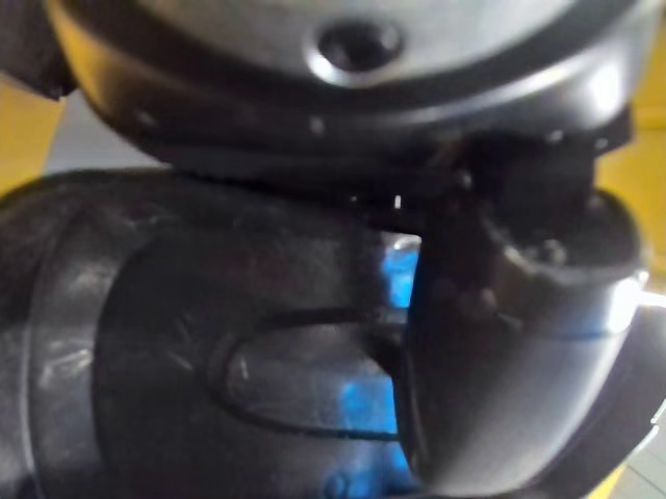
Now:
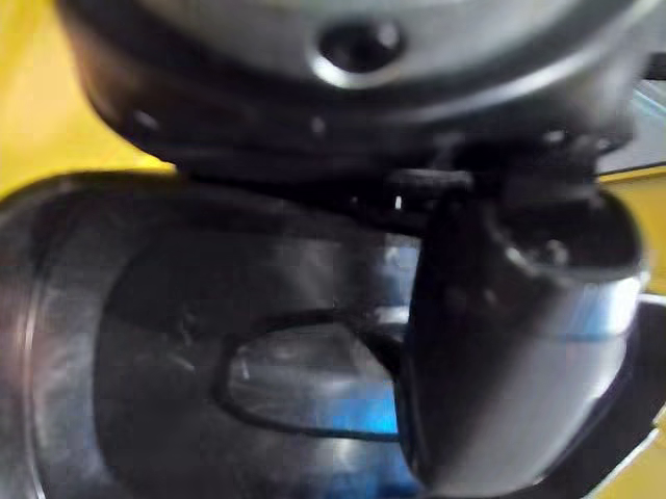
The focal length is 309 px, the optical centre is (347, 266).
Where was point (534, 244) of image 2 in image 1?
on the gripper
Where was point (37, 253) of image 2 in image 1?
on the gripper
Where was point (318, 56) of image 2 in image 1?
moved
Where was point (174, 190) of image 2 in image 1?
on the gripper
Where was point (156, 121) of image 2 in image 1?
on the gripper
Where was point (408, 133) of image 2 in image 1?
on the gripper
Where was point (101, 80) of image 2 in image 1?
on the gripper
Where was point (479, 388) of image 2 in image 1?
on the gripper
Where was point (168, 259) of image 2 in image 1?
moved
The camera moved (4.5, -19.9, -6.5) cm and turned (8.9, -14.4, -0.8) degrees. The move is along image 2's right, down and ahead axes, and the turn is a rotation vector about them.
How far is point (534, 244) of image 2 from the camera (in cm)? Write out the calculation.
In image 1: it moves with the camera, so can't triangulate
Depth by eye ≈ 3.8 cm
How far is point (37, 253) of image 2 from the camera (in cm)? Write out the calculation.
In image 1: it moves with the camera, so can't triangulate
Depth by eye ≈ 7.0 cm
